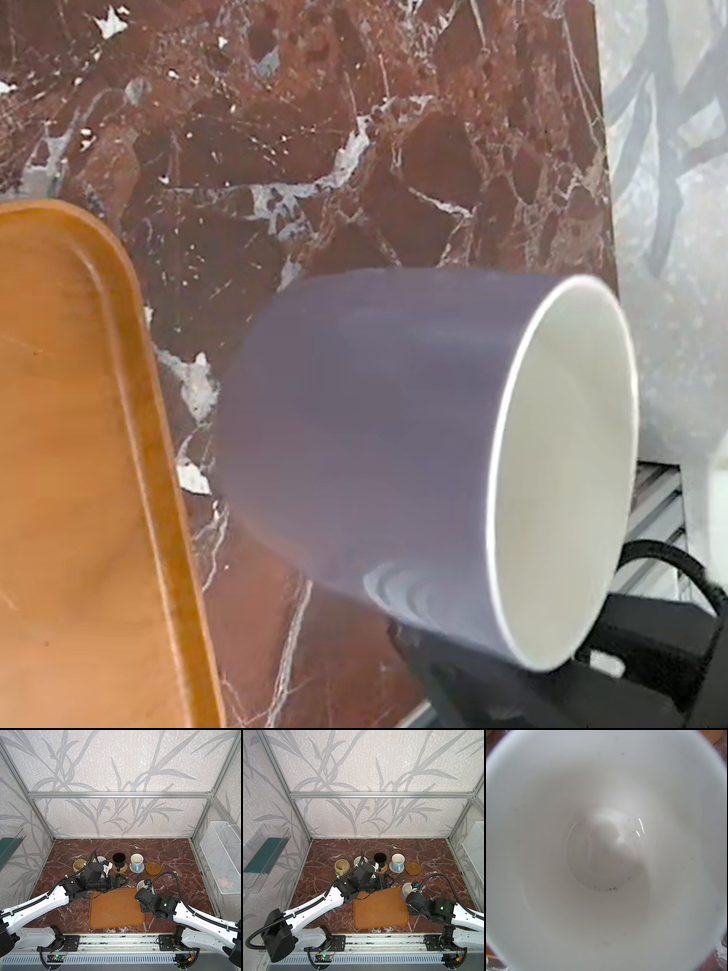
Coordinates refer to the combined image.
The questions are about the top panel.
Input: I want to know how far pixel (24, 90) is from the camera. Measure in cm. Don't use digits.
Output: Twenty-seven centimetres.
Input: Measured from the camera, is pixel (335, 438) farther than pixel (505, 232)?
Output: No.
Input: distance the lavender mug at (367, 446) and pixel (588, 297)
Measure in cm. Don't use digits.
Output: Seven centimetres.
